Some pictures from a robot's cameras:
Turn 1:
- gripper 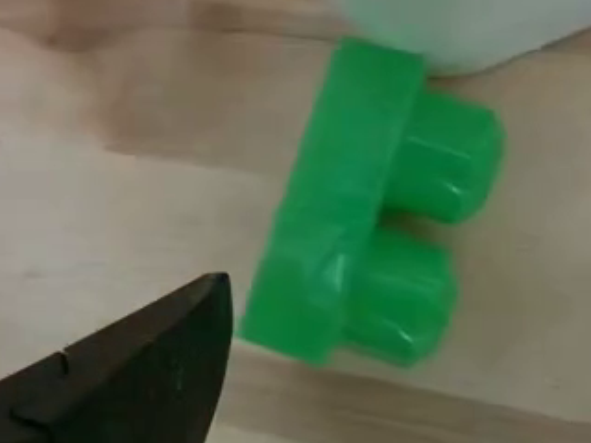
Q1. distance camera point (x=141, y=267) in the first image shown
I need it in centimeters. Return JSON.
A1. {"result_cm": 16.7}

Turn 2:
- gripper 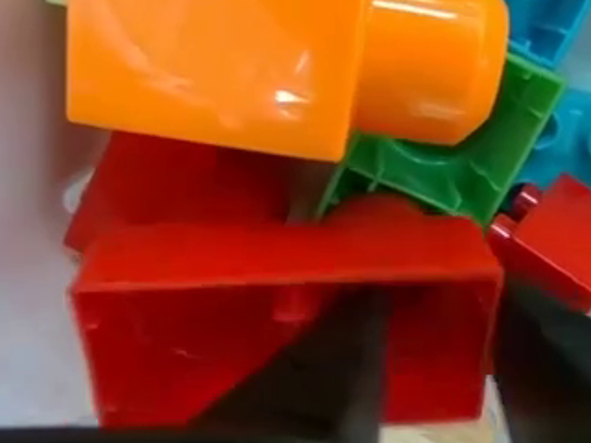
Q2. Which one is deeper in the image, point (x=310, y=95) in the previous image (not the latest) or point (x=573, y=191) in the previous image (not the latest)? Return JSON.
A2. {"result": "point (x=310, y=95) in the previous image (not the latest)"}

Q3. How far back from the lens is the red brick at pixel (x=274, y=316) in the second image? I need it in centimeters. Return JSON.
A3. {"result_cm": 9.1}

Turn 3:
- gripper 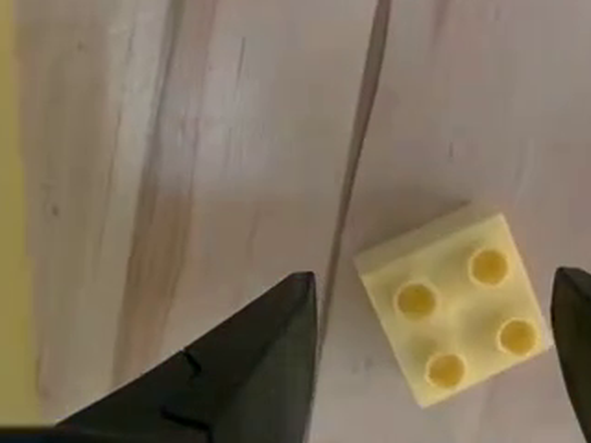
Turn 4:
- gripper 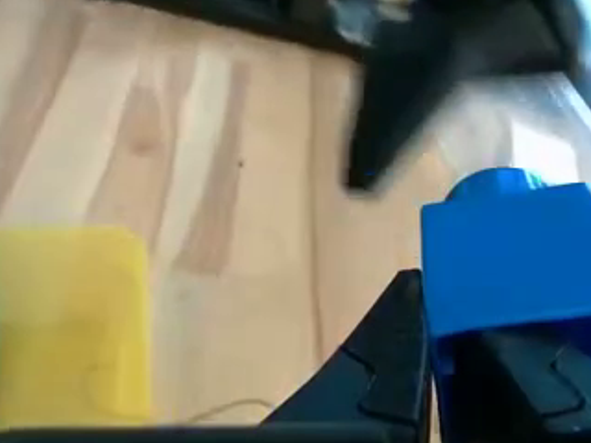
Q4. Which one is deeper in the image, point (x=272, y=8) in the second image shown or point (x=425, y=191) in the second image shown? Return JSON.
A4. {"result": "point (x=425, y=191) in the second image shown"}

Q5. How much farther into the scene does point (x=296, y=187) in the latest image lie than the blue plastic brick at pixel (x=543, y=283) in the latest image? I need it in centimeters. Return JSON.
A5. {"result_cm": 36.7}

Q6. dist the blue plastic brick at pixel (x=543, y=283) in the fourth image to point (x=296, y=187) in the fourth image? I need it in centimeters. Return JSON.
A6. {"result_cm": 37.0}

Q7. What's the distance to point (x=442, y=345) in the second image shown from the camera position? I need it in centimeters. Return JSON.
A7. {"result_cm": 9.9}

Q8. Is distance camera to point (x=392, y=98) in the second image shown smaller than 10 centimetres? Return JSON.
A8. {"result": true}

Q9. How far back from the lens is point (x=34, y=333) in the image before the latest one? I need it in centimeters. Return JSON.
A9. {"result_cm": 14.3}

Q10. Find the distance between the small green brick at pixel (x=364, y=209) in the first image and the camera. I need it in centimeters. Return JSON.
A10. {"result_cm": 12.0}

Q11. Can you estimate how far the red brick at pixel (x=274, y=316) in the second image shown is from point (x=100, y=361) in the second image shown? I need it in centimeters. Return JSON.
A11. {"result_cm": 2.5}

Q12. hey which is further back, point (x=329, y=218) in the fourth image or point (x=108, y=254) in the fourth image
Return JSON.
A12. {"result": "point (x=329, y=218) in the fourth image"}

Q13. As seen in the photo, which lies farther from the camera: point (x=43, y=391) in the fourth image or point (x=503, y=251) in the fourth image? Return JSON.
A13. {"result": "point (x=43, y=391) in the fourth image"}

